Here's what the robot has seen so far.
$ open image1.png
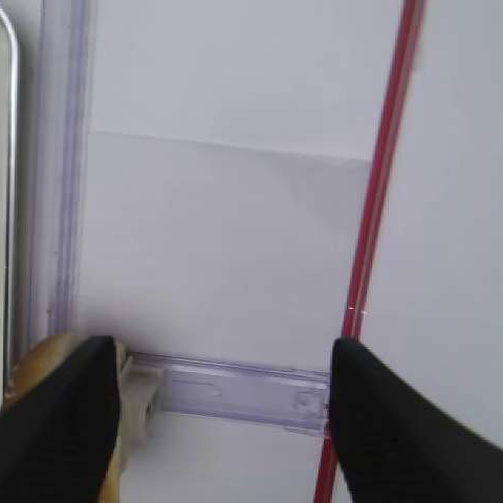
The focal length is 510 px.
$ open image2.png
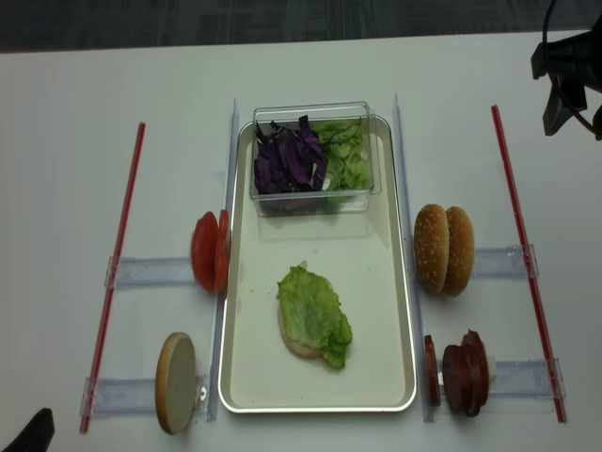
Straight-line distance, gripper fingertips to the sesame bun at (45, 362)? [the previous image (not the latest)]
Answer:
The separation between the fingertips and the sesame bun at (45, 362) measures 145 mm.
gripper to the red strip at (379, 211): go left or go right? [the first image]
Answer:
Relative to my fingers, the red strip at (379, 211) is on my right.
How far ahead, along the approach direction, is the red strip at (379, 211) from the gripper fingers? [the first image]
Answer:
The approach depth from the fingertips to the red strip at (379, 211) is about 160 mm.
